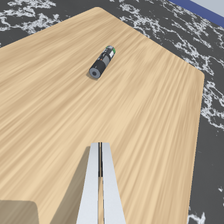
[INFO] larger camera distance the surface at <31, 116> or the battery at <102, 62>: The battery at <102, 62>
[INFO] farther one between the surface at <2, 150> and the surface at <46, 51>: The surface at <46, 51>
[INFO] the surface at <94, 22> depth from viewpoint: 19.7 centimetres
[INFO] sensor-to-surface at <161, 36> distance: 25.1 centimetres
